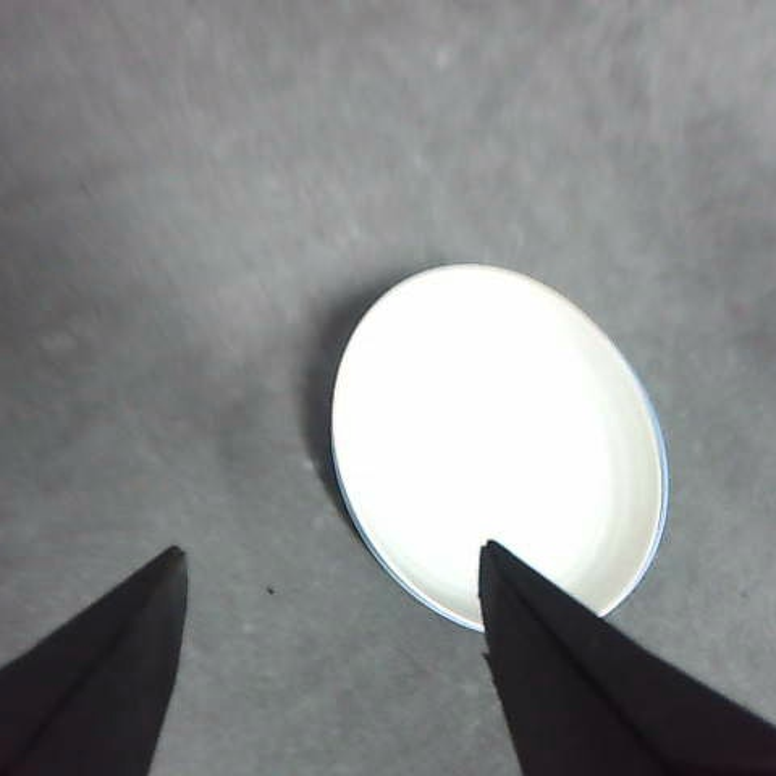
<question>Along the viewing direction, how far away is the white plate @ <495, 437>? Reply in plain English.</question>
<answer>That's 43.4cm.</answer>
<question>Sideways move to line up with the white plate @ <495, 437>, please. Reply in plain English.</question>
<answer>Looks like 9.4cm to the right.</answer>
